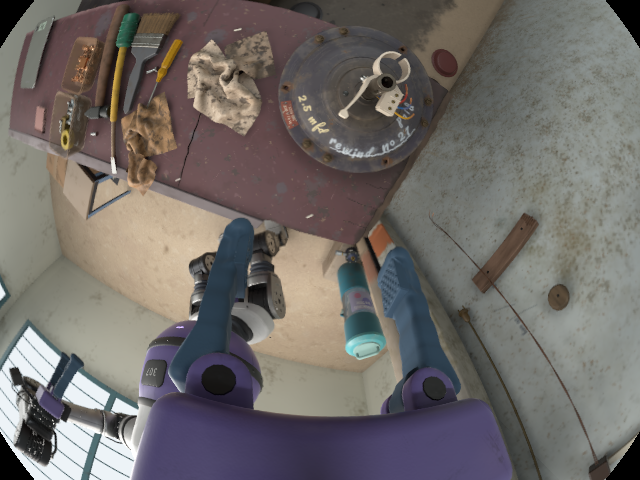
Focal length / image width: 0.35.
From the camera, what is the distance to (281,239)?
47.55 inches

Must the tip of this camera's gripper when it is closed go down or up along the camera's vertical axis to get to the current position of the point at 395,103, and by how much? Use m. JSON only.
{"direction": "up", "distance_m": 0.142}

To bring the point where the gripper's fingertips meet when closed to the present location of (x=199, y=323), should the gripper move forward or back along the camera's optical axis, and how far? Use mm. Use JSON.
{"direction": "back", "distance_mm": 73}

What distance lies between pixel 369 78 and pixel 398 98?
0.034 metres

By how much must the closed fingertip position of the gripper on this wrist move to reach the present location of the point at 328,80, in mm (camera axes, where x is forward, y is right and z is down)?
(80, 10, -194)

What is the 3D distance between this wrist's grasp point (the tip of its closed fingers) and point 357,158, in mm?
191

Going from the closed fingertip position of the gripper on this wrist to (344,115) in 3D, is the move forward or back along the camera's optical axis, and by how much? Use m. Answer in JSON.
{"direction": "forward", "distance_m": 0.054}

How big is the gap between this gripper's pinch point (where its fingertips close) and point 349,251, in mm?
1070

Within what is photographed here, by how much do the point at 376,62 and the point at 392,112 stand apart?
0.054 meters

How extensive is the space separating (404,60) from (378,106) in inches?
2.29

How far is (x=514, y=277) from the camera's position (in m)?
0.372

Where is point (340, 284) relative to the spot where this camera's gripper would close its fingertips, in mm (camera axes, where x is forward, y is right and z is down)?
(1052, 110, 231)

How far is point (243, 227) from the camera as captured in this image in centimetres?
11.5

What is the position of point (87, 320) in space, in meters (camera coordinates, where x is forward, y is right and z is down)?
(1.178, -2.159, 0.748)

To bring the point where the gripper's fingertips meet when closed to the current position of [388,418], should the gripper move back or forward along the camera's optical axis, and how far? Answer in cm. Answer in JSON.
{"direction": "back", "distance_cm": 9.9}

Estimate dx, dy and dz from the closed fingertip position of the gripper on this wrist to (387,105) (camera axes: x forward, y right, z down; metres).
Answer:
(0.049, 0.065, -0.139)

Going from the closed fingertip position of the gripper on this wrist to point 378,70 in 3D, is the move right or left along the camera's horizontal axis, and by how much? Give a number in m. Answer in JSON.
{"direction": "right", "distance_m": 0.055}

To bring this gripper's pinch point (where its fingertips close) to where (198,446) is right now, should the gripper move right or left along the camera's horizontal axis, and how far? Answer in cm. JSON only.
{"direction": "left", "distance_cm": 2.1}

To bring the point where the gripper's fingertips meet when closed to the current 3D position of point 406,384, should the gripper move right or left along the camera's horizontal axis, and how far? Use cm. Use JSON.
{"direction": "right", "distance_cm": 2.8}

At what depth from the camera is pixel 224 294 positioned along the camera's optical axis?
0.077 meters
